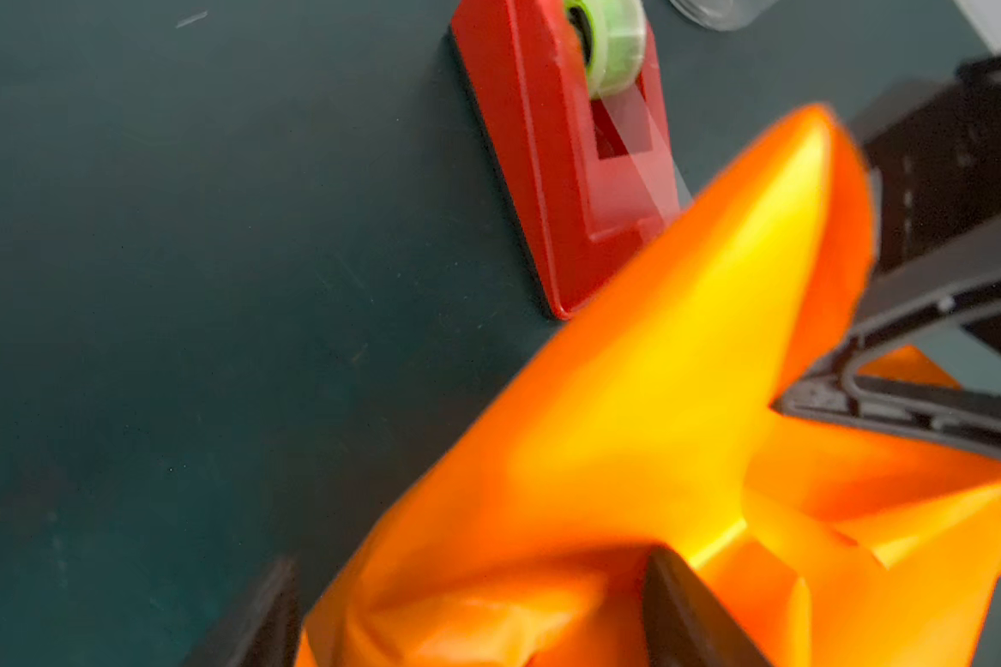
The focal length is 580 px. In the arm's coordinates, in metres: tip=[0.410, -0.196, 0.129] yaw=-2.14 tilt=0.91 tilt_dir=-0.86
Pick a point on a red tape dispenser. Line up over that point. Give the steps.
Red tape dispenser: at (557, 51)
Where the gripper would land: (467, 596)
Gap right in the picture ≈ 0.058 m
Gap up in the picture ≈ 0.168 m
Picture right, in the arm's axes = (cos(yaw), sin(yaw)) = (cos(-2.14), sin(-2.14)) = (-0.539, -0.842)
Picture up, in the arm's axes = (-sin(yaw), cos(yaw)) = (0.842, -0.539)
Move = gap right × picture right + gap up × picture up = 0.058 × (-0.539, -0.842) + 0.168 × (0.842, -0.539) = (0.110, -0.139) m
Goal = tip + move = (0.410, -0.196) + (0.110, -0.139) = (0.520, -0.335) m
Length of the move = √(0.110² + (-0.139)²) = 0.177 m
Lined up to begin with (within 0.02 m)? 0.177 ≥ 0.02, so no
